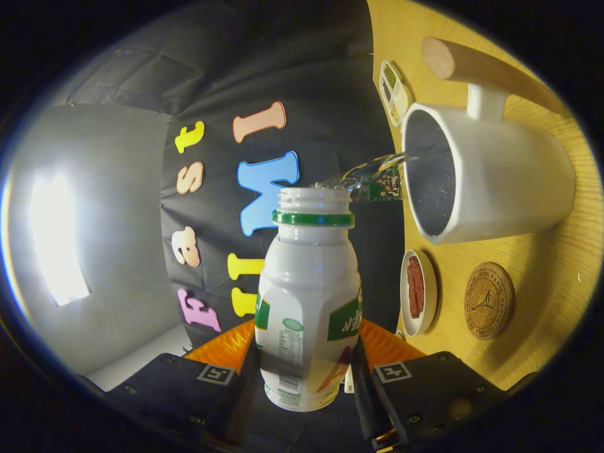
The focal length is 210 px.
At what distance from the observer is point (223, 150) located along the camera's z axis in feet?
2.773

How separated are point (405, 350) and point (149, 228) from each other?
2.206 metres

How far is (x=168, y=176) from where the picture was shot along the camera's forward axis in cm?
99.1

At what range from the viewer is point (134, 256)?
150.5cm

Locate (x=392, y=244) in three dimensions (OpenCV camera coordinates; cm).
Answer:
(31.2, 6.9, 65.8)

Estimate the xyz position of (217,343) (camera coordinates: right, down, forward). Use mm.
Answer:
(-47, 72, 88)

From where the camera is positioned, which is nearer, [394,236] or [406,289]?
[406,289]

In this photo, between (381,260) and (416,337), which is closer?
(416,337)

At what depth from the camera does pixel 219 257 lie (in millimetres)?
901

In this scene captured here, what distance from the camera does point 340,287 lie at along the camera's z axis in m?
0.084

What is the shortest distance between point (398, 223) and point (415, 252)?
33.2 cm

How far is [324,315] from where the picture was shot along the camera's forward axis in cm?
8.0

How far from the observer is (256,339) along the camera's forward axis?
0.317 ft

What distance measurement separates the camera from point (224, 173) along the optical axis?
0.853 metres

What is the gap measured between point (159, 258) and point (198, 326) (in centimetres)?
119.5

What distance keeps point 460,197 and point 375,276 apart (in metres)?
0.687

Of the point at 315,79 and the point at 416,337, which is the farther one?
the point at 315,79

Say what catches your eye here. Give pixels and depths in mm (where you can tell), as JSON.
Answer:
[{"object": "small dish", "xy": [417, 293], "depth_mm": 344}, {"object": "table", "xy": [541, 277]}, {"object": "cork coaster", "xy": [489, 301]}, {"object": "white cup", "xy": [491, 179]}, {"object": "bottle", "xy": [309, 296], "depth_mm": 80}, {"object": "clear stream", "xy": [369, 171]}]
